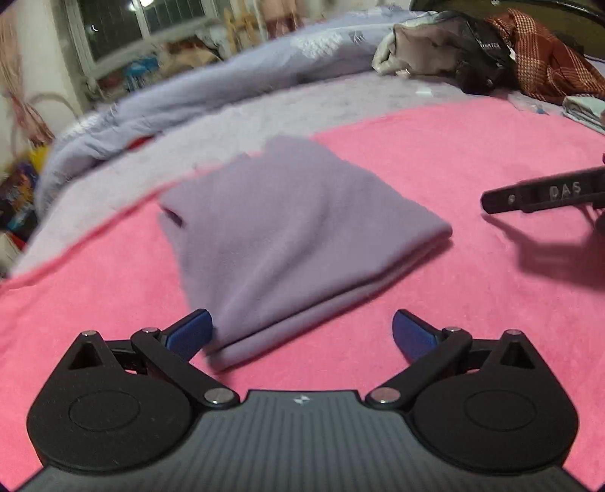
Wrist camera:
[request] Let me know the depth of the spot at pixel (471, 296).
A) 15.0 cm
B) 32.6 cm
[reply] A
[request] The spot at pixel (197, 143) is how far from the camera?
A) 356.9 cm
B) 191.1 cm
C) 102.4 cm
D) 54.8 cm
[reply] D
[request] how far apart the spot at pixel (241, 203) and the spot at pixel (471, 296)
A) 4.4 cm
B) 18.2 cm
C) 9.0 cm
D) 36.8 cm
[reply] B
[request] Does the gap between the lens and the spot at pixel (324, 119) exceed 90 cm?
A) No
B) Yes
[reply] A
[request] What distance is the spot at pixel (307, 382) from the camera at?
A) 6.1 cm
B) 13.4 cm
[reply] B
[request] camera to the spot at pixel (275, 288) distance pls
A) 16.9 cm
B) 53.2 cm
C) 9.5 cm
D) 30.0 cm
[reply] A
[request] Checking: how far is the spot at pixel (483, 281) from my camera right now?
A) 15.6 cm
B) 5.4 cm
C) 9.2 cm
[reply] A
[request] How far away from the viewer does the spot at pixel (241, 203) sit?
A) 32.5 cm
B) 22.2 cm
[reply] B
